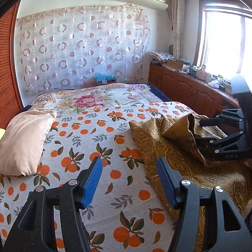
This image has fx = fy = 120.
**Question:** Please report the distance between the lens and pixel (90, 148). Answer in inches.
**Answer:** 10.1 in

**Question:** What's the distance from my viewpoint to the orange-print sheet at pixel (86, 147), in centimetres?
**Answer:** 25.8 cm

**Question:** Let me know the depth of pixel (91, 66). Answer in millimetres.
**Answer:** 1751 mm

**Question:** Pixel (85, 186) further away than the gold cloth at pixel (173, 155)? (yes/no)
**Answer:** no

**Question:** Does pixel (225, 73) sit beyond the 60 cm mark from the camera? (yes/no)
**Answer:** yes

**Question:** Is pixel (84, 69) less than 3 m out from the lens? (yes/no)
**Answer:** yes

